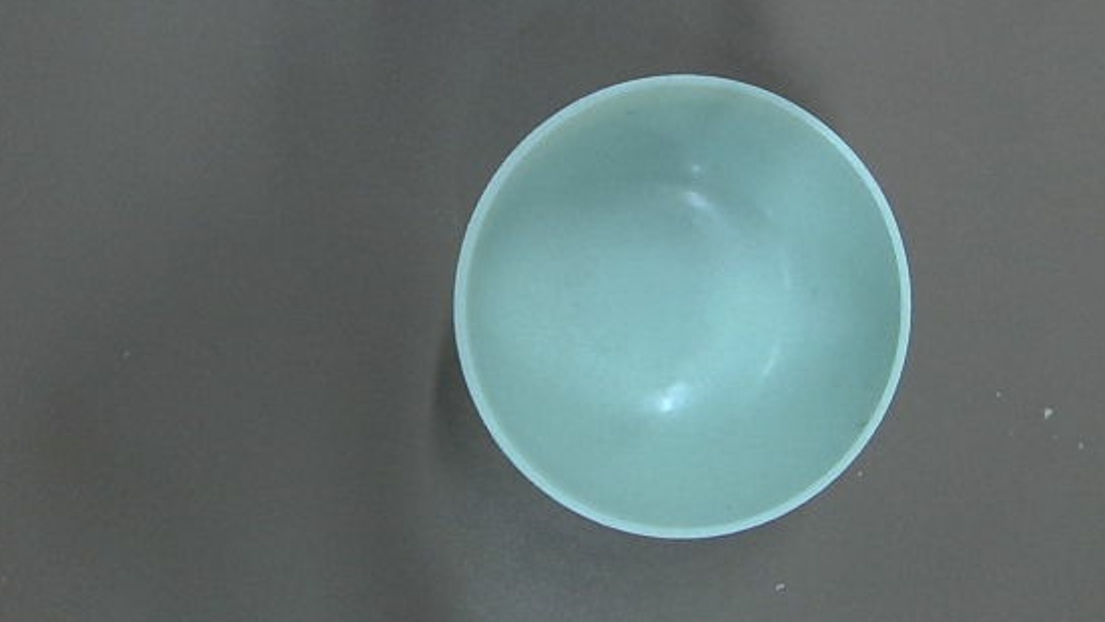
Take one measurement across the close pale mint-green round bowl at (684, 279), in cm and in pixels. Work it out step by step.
True size ≈ 13.5 cm
Opposite edges: (681, 75), (681, 536)
Apparent size = 536 − 75 = 461 px
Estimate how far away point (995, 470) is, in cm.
33.5
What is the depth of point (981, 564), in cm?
33.4
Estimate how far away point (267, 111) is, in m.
0.320
